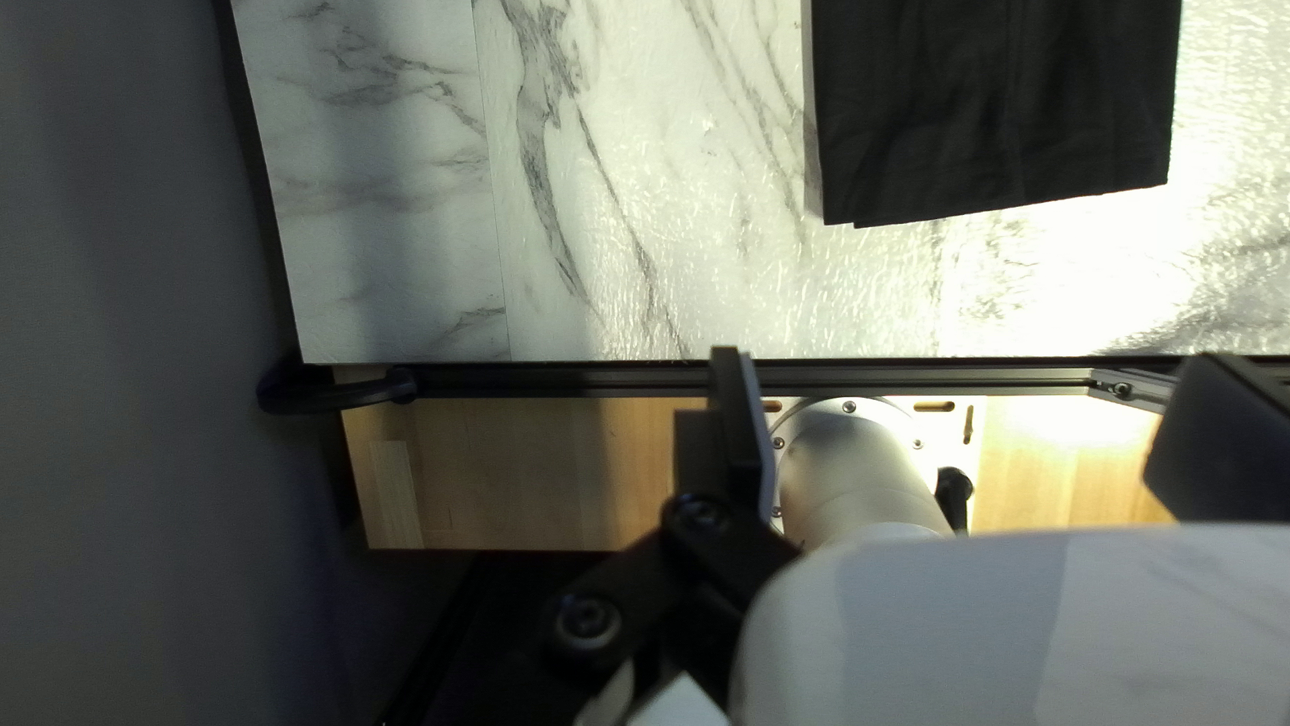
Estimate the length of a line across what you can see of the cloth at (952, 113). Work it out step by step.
Real span ≈ 20.2 cm
Edges: (815, 113), (1172, 113)
Span in pixels = 1172 - 815 = 357 px
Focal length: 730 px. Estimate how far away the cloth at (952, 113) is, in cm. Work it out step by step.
Depth = focal length * real span / span in pixels = 730 * 20.2 / 357 = 41.3 cm
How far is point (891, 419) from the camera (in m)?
0.49
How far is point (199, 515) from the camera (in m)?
0.47
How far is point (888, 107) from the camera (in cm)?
43.0
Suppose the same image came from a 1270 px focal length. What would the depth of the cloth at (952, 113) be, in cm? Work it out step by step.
Depth = focal length * real span / span in pixels = 1270 * 20.2 / 357 = 71.9 cm
